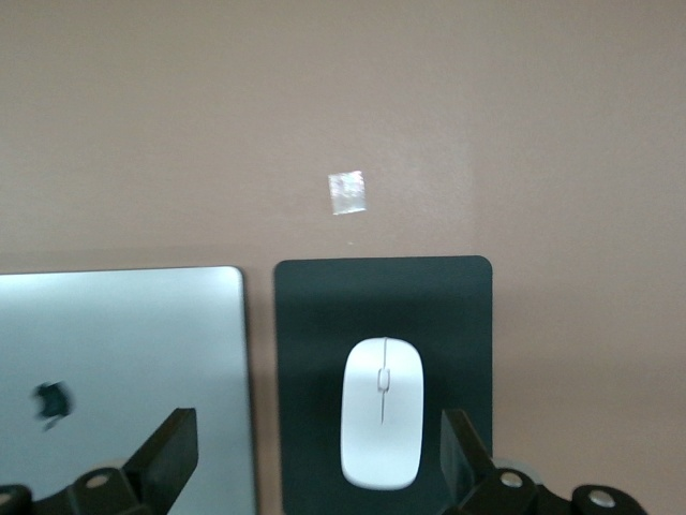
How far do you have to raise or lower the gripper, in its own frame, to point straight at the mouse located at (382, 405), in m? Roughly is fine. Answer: down: 0.05 meters
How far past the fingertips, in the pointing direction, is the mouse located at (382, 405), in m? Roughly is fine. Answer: approximately 0.13 meters
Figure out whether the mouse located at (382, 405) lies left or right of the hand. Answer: right
